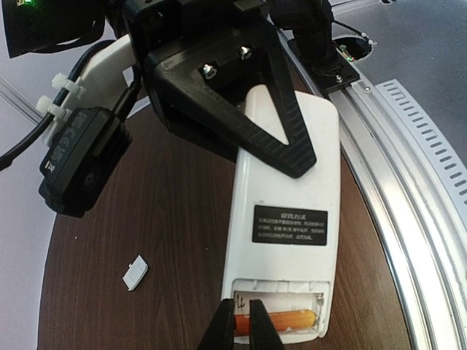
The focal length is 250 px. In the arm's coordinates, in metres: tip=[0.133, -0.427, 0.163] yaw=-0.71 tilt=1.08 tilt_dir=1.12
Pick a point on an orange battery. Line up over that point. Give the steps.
Orange battery: at (295, 320)
Where the gripper would land: (242, 309)
Offset right in the picture ≈ 0.017 m
Offset up in the picture ≈ -0.006 m
Picture right, in the arm's axes = (cos(yaw), sin(yaw)) = (cos(-0.71), sin(-0.71)) = (0.758, -0.652)
Picture up, in the arm's axes = (-sin(yaw), cos(yaw)) = (0.652, 0.758)
Move = offset right × picture right + offset up × picture up = 0.017 × (0.758, -0.652) + (-0.006) × (0.652, 0.758) = (0.009, -0.016) m
Target = tip + move = (0.133, -0.427) + (0.009, -0.016) = (0.142, -0.443) m
Distance to move = √(0.009² + (-0.016)²) = 0.018 m
Lined up already (within 0.02 m)? 0.018 < 0.02, so yes
